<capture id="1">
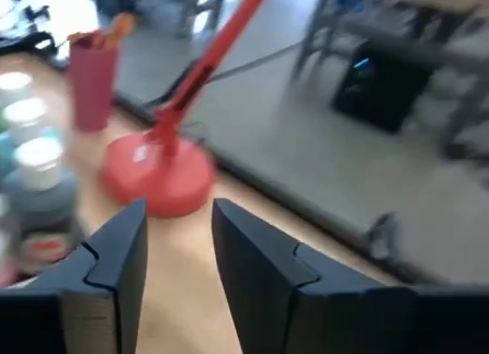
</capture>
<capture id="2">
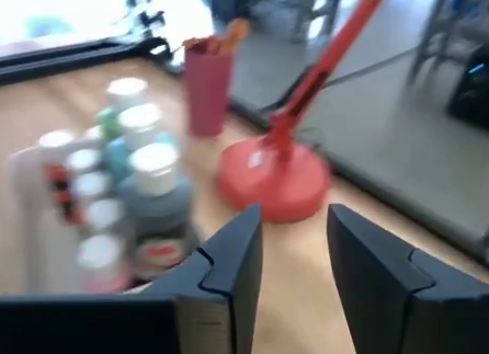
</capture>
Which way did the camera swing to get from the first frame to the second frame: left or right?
Left.
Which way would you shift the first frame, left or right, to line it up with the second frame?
Right.
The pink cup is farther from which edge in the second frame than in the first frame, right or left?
Left.
